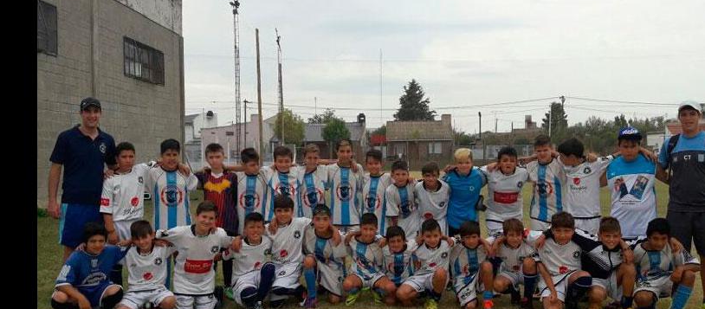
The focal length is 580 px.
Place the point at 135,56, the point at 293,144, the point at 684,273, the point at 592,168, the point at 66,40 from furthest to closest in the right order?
the point at 293,144 > the point at 135,56 > the point at 66,40 > the point at 592,168 > the point at 684,273

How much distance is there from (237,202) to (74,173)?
1.47m

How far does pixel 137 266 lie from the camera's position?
5112 millimetres

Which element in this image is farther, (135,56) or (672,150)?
(135,56)

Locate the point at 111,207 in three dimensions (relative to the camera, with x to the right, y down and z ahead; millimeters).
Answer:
(-2076, 457, 5170)

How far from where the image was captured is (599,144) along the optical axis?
135 ft

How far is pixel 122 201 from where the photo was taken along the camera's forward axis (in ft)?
17.3

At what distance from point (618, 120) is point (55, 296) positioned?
2084 inches

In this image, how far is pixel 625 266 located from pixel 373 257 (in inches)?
87.8

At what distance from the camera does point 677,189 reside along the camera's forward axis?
4.65 metres

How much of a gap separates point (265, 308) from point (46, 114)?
8.49 m

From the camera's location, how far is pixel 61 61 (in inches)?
475

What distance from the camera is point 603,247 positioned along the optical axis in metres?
4.92

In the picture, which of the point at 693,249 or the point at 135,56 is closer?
the point at 693,249

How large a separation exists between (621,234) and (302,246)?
116 inches

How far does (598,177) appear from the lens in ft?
17.9

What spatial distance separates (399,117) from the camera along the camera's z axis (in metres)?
66.0

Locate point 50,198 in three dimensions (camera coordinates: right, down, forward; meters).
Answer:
(-2.41, 0.36, 4.83)

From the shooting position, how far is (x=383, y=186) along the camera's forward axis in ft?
20.1

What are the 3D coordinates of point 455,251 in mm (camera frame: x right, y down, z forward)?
(961, 909, 5377)

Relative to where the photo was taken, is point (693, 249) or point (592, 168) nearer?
point (592, 168)

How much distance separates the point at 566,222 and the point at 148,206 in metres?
10.6

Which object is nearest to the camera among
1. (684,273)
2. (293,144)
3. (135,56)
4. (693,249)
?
(684,273)
